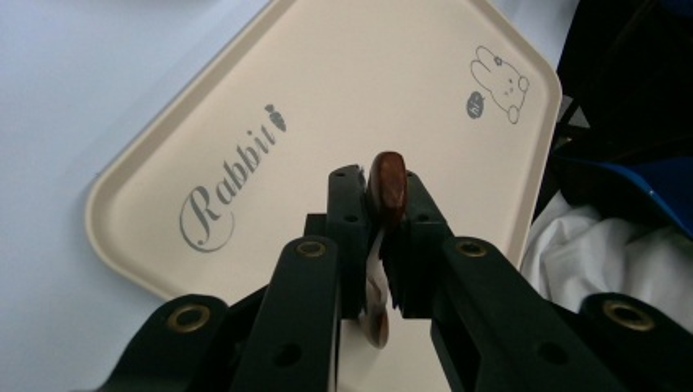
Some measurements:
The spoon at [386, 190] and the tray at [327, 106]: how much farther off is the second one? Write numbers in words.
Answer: sixteen centimetres
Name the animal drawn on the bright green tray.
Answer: The tray is beige; a rabbit.
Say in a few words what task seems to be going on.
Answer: Moving a brown-handled utensil over a tray
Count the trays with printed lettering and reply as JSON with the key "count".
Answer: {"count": 1}
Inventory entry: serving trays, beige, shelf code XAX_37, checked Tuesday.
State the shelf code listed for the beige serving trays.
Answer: The shelf code is XAX_37.
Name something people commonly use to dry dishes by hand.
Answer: A tea towel
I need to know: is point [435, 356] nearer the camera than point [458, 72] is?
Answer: yes
